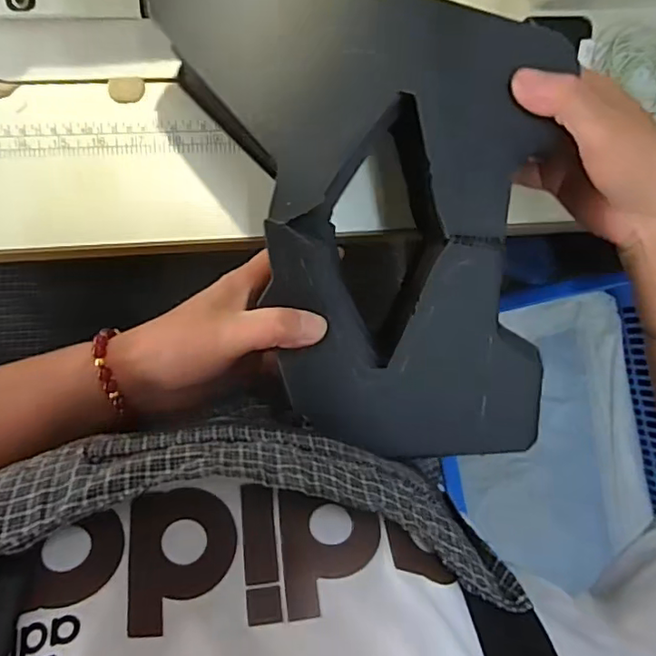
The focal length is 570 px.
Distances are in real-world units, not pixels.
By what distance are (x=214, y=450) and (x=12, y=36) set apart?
1.042 ft

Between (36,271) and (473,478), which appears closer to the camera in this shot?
(36,271)

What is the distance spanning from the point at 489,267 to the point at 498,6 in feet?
0.75

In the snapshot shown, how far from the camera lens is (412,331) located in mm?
315

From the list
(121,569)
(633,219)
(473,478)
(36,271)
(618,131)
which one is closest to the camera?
(121,569)

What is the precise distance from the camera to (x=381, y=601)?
22.5cm

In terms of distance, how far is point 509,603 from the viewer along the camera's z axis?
10.05 inches

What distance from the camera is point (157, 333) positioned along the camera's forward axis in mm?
318

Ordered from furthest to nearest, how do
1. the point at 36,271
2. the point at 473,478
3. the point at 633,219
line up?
the point at 473,478, the point at 36,271, the point at 633,219

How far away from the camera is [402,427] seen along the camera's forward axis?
1.034 ft

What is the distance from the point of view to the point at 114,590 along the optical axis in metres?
0.22

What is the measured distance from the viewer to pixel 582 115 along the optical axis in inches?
11.60

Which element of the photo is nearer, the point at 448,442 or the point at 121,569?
the point at 121,569

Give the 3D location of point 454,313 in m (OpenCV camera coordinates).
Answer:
(0.068, -0.008, 0.311)

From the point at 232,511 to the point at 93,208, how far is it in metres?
0.23

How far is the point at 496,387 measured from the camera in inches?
12.39

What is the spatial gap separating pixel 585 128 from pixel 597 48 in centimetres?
17.5

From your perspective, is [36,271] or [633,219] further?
[36,271]

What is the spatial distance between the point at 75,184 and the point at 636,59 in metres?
0.41

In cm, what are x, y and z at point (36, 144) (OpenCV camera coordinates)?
(-19.5, -12.3, 37.3)

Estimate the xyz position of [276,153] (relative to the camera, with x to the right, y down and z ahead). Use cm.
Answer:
(-2.8, -9.4, 30.6)

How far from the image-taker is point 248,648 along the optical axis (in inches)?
8.45

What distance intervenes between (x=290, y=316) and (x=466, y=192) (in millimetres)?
115
